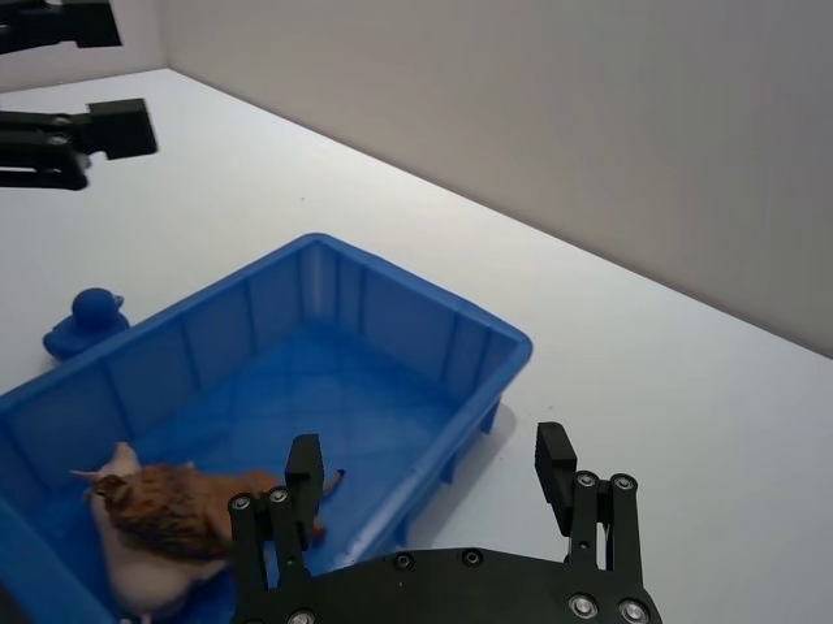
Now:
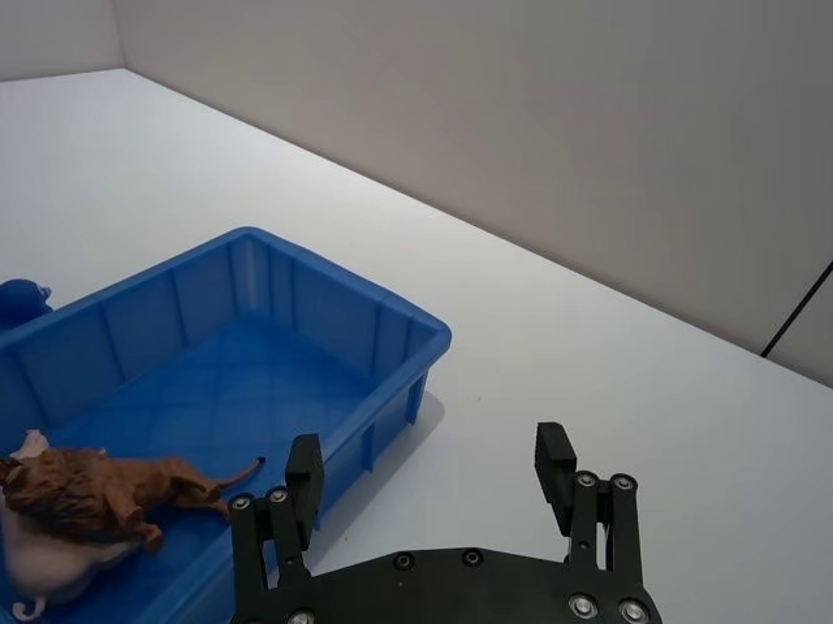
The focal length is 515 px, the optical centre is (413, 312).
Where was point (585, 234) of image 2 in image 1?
[649, 235]
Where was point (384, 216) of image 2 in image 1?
[439, 217]
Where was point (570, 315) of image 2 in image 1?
[637, 319]
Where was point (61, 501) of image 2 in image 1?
[165, 520]
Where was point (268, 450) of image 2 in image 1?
[346, 462]
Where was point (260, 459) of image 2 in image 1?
[341, 472]
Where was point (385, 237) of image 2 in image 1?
[442, 239]
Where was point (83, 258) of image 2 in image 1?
[148, 263]
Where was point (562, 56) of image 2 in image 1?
[631, 50]
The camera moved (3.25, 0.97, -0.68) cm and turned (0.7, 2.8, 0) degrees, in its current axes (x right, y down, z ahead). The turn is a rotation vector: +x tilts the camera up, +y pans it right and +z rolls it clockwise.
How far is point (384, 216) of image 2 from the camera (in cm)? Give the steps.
Match in image 1: (439, 217)
Lens distortion: small
Corrected for the turn = (439, 217) rotated by (-0.7, -2.8, 0) degrees = (414, 224)
Disparity in x = 414 - 384 = 30 px
Pixels from centre = 414 - 413 = 1 px
Depth = (focal length * move right - pixels from centre * move ahead) / disparity = (515 * 3.25 - 1 * (-0.68)) / 30 = (1673.75 - (-0.68)) / 30 = 1674.43 / 30 = 55.8 cm
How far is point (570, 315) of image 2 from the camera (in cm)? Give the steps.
Match in image 1: (637, 319)
Lens distortion: small
Corrected for the turn = (637, 319) rotated by (-0.7, -2.8, 0) degrees = (608, 325)
Disparity in x = 608 - 570 = 38 px
Pixels from centre = 608 - 413 = 195 px
Depth = (focal length * move right - pixels from centre * move ahead) / disparity = (515 * 3.25 - 195 * (-0.68)) / 38 = (1673.75 - (-132.6)) / 38 = 1806.35 / 38 = 47.5 cm
